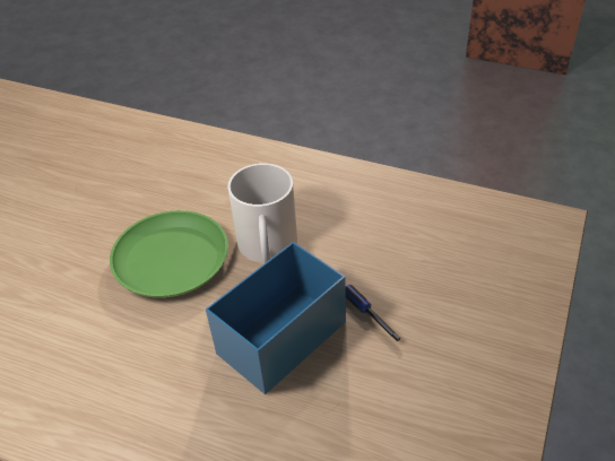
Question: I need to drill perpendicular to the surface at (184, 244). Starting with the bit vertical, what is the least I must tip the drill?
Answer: ~0 degrees.

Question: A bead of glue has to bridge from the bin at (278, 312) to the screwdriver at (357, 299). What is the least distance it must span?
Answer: ~2.1 cm.

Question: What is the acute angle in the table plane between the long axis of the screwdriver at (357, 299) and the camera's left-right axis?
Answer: ~54 degrees.

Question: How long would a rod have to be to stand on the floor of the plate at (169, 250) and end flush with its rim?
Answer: ~1.6 cm.

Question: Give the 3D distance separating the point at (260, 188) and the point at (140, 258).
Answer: ~19.1 cm.

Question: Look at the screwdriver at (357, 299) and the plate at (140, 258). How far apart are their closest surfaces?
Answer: ~16.4 cm.

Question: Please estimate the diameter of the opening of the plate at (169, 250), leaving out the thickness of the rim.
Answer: ~15.1 cm.

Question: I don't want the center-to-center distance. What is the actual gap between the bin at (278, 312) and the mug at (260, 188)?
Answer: ~3.3 cm.

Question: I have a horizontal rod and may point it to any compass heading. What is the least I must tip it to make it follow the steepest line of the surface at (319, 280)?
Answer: ~90 degrees.

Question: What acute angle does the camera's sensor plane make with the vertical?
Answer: ~45 degrees.

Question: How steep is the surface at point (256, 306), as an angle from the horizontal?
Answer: ~90 degrees.

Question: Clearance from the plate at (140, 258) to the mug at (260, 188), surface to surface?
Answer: ~1.2 cm.

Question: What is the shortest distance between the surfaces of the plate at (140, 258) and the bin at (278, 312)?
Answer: ~8.3 cm.

